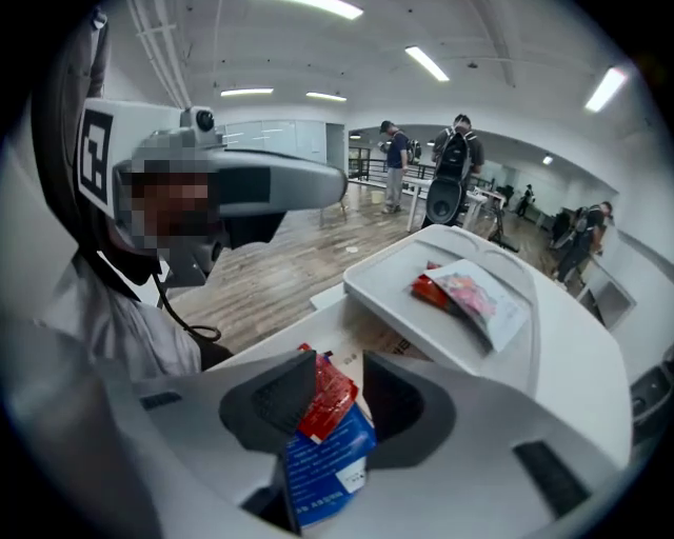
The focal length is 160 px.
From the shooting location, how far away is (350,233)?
2109 millimetres

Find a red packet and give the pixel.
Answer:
(324, 401)

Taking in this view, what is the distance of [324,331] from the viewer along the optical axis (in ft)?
0.48

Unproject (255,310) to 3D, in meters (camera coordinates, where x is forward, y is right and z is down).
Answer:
(1.102, -0.633, 0.297)

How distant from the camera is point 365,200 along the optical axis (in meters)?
3.48

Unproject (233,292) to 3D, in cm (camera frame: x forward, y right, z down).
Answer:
(123.1, -92.4, 18.6)

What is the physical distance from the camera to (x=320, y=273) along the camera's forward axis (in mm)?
1454

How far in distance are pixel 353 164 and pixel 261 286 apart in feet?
17.39

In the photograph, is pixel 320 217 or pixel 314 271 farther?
pixel 320 217

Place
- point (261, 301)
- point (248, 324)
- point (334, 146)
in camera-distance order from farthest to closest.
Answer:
point (334, 146), point (261, 301), point (248, 324)

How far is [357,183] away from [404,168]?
3433 mm

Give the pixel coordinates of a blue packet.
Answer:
(328,464)

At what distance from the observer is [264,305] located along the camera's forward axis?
113.9 cm

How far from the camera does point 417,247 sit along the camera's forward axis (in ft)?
0.65

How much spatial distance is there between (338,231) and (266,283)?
1245 mm

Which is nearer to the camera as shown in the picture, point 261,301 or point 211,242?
point 211,242

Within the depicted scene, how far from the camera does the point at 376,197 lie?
3338 mm

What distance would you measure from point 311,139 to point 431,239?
567.3 cm

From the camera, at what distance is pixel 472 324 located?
0.340ft
